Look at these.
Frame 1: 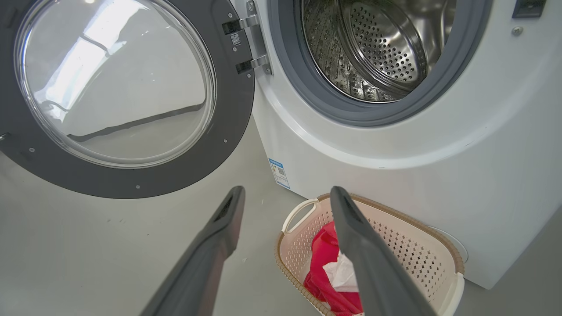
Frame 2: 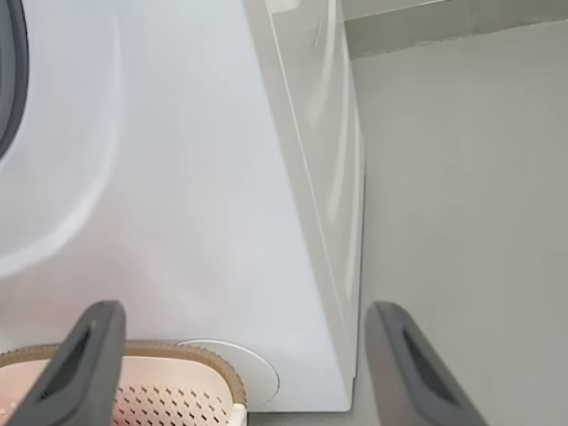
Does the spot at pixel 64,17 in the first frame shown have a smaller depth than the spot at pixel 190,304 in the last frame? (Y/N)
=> Y
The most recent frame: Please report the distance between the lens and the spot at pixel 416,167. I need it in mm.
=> 819 mm
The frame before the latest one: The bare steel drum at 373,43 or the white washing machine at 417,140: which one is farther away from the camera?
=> The bare steel drum
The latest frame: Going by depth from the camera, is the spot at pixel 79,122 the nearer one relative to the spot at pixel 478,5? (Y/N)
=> Y
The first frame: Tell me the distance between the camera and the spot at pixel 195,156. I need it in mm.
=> 467 mm
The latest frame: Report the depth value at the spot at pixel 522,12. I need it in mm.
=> 1038 mm
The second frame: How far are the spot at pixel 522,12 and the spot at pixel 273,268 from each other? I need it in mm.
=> 815 mm
